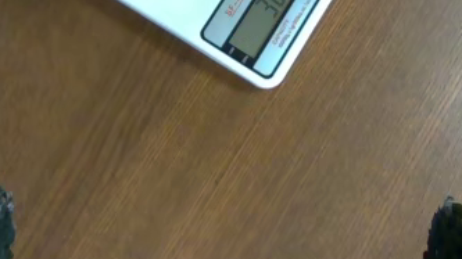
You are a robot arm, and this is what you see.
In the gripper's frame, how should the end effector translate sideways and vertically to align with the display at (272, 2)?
right: 3.0 centimetres; down: 2.4 centimetres
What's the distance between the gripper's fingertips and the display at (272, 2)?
approximately 22.5 centimetres
